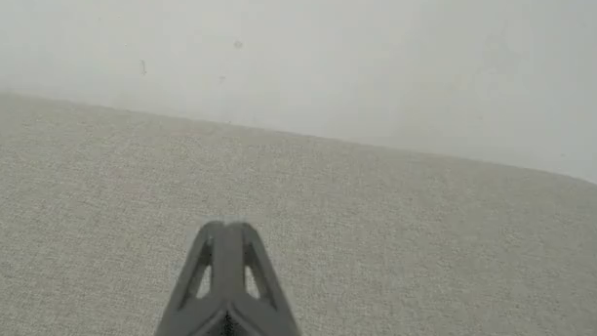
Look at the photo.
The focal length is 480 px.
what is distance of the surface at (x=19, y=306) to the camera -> approx. 252 millimeters
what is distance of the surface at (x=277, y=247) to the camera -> approx. 332 millimeters
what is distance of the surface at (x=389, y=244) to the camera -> approx. 359 millimeters
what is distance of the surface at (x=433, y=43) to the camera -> approx. 595 millimeters
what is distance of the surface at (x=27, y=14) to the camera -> approx. 606 millimeters
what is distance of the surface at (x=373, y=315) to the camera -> approx. 297 millimeters
